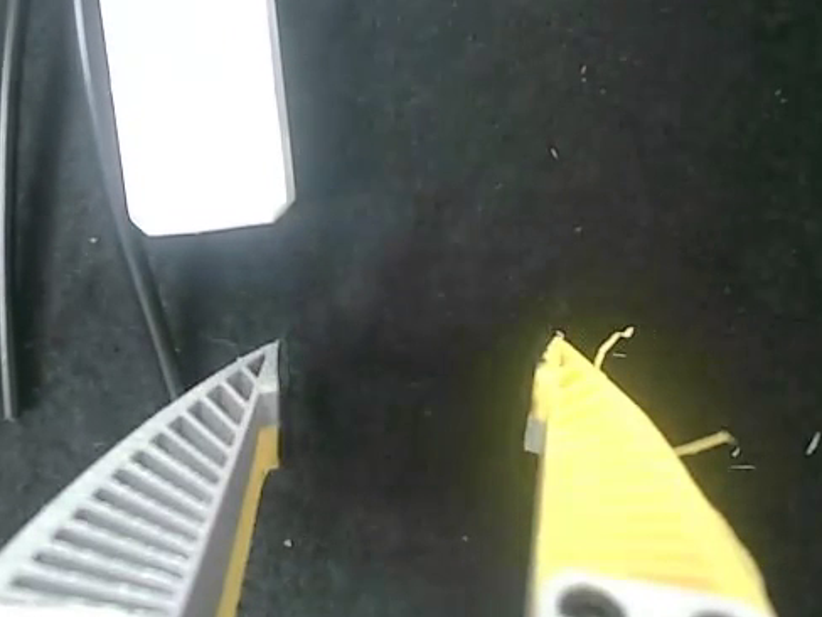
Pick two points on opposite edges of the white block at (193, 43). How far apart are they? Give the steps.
Physical size ≈ 2.2 cm
Edge pixels: (107, 54), (277, 34)
Size in the image = √((277 - 107)² + (54 - 34)²) = 171 px
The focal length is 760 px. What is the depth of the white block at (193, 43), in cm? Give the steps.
Depth = focal length × physical size / size in the image = 760 × 2.2 / 171 = 9.8 cm
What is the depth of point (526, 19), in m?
0.127
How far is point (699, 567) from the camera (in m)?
0.076
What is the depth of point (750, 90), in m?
0.129
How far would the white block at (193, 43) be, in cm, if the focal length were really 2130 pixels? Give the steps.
Depth = focal length × physical size / size in the image = 2130 × 2.2 / 171 = 27.4 cm
